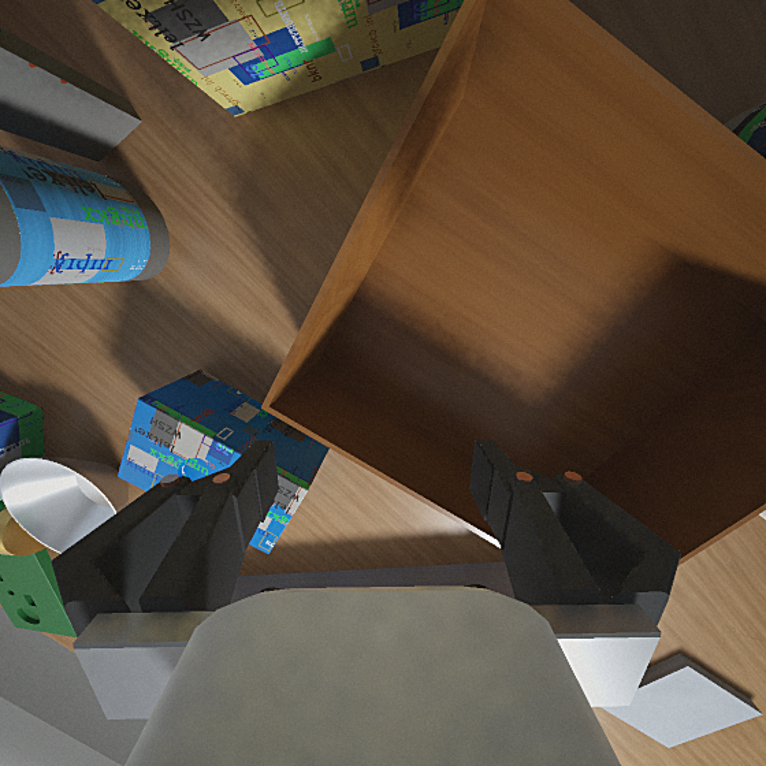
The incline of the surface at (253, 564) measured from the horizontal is 0 deg.
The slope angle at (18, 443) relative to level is 90 deg.
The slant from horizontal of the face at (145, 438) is 0 deg.
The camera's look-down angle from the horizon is 68 deg.
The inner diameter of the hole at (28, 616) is 0.028 metres.
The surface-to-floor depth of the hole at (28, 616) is 0.005 metres.
